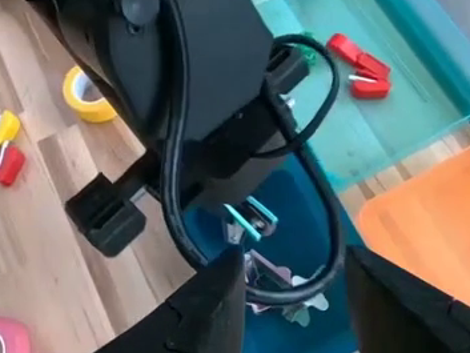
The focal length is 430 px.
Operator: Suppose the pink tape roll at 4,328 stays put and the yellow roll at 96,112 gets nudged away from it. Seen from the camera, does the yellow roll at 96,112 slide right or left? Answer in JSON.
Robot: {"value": "right"}
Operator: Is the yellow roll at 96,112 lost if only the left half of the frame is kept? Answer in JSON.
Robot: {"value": "no"}
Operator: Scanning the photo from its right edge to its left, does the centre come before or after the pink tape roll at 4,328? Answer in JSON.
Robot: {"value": "before"}
